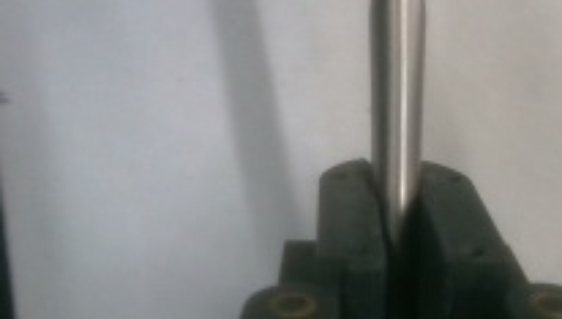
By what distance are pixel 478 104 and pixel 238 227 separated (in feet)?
0.220

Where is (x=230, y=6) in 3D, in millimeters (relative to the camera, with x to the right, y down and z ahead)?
(-12, -36, 142)

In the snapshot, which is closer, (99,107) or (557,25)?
(99,107)

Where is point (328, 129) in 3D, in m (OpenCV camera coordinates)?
(0.011, -0.007, 0.137)

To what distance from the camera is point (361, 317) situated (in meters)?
0.070

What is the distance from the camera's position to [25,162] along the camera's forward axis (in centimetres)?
12.5

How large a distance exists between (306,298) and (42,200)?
0.075 metres

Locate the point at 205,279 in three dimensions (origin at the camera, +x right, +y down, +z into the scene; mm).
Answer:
(-15, 25, 123)

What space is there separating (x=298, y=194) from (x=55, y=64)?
2.32 inches

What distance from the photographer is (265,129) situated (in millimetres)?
135

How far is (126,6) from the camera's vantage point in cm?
13.8

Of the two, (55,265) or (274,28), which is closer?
(55,265)

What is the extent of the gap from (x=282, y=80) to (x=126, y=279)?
0.055m

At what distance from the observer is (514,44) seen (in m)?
0.151

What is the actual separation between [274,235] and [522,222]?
6.0cm

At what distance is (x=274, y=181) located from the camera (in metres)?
0.131

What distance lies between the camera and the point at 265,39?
5.55 inches

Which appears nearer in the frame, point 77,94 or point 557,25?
point 77,94

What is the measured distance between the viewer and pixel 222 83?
0.136 metres

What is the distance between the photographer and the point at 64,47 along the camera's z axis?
133 mm

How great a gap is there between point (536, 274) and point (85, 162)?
0.104m
